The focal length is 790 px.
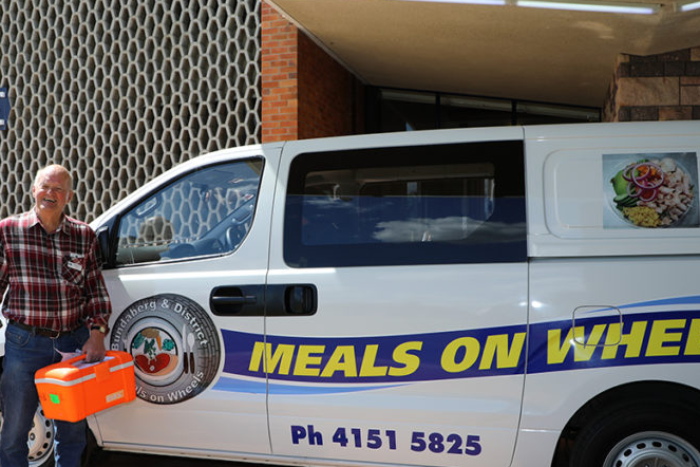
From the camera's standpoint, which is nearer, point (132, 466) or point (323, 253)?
point (323, 253)

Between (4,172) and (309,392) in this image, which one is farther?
(4,172)

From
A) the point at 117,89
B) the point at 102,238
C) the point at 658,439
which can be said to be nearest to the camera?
the point at 658,439

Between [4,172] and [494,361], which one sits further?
[4,172]

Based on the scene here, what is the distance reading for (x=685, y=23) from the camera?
631cm

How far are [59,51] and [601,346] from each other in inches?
327

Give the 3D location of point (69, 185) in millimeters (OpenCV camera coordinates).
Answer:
(-1416, -243, 3932)

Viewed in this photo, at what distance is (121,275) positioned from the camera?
4229mm

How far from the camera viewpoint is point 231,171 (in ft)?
14.0

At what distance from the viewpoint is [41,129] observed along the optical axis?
9.75 meters

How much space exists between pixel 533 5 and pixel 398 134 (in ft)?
8.70

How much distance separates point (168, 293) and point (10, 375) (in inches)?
34.5

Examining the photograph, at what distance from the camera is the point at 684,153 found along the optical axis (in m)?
3.68

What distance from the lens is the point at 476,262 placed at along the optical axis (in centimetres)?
376

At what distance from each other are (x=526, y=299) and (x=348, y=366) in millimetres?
889

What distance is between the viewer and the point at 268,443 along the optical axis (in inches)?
156

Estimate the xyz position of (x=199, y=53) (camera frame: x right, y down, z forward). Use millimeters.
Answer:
(-1738, -2069, 9096)

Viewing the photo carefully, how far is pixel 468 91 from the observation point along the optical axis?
9674 millimetres

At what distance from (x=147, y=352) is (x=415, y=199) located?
1607 mm

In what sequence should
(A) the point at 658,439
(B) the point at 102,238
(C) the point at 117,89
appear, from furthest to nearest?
(C) the point at 117,89 → (B) the point at 102,238 → (A) the point at 658,439

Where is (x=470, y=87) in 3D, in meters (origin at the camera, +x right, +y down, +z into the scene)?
(1.39, -1.70, 9.39)

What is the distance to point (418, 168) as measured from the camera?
12.9ft

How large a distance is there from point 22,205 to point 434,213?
25.0 ft
